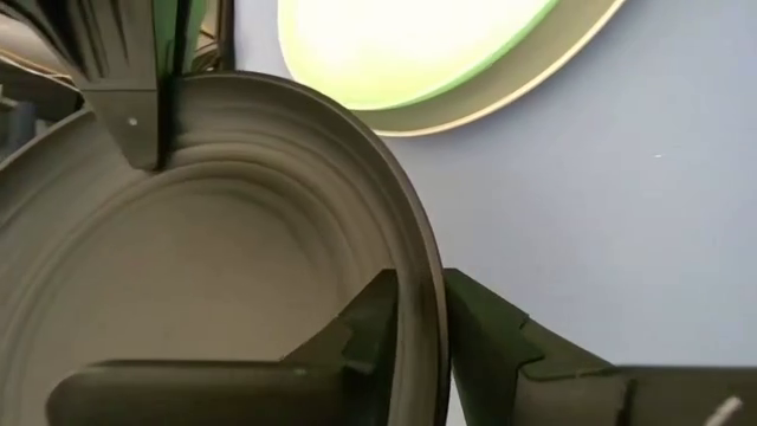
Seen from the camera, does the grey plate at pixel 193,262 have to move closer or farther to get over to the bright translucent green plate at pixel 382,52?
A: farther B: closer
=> A
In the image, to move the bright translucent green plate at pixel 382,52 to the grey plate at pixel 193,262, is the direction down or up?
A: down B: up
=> A
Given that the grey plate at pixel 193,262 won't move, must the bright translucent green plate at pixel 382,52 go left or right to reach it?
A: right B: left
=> B
